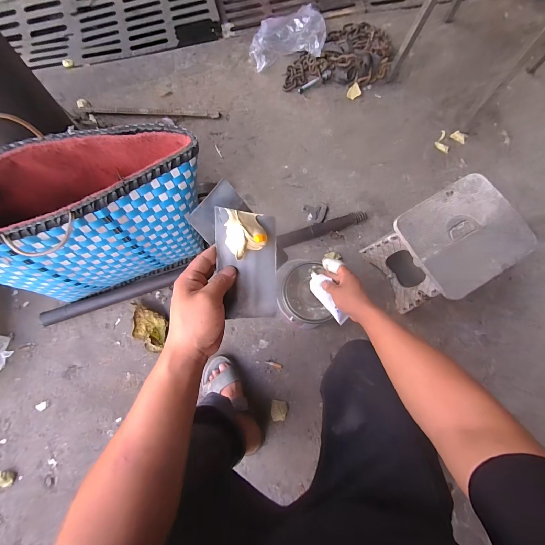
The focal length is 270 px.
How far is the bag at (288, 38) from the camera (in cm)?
101.8
